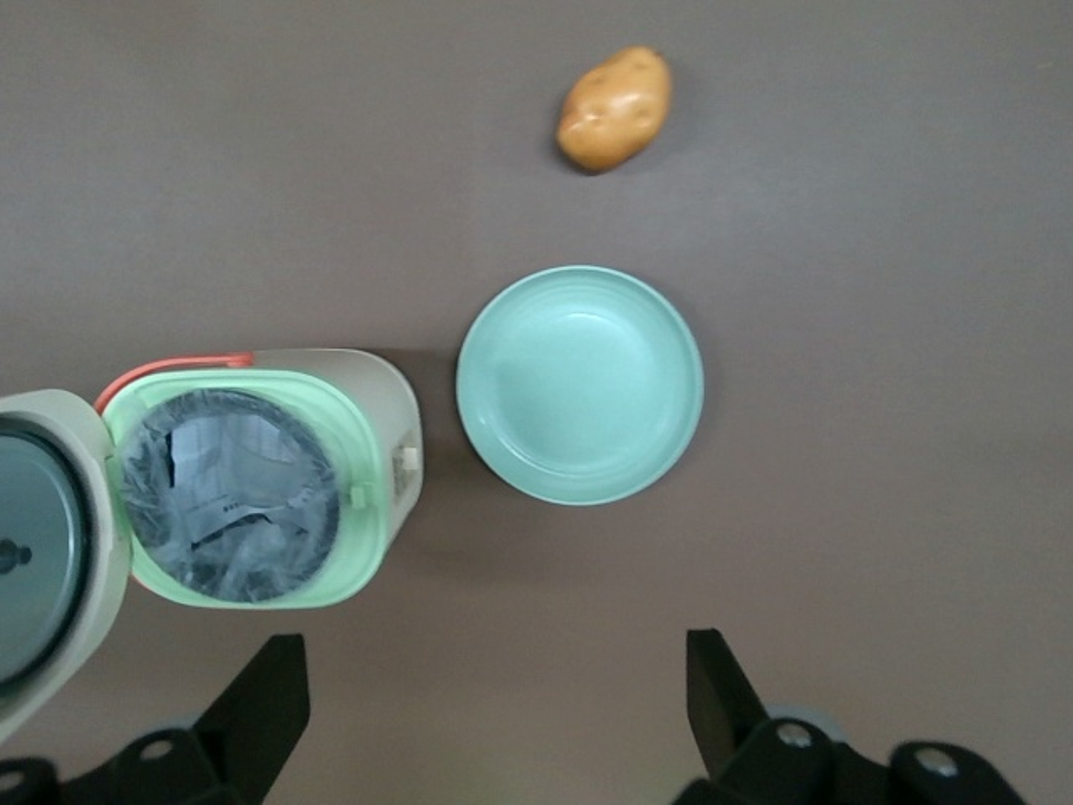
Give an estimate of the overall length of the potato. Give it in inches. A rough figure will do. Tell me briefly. The actual length of the potato is close to 4 inches.
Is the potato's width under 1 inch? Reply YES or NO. NO.
